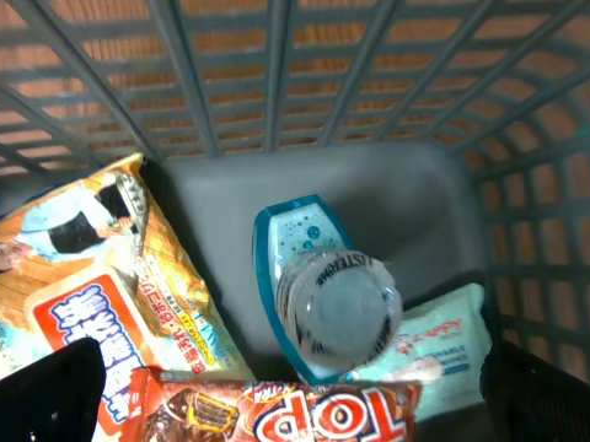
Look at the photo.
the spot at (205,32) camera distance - 0.13 m
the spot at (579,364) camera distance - 0.22 m
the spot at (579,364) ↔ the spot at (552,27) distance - 0.17 m
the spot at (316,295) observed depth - 0.10 m
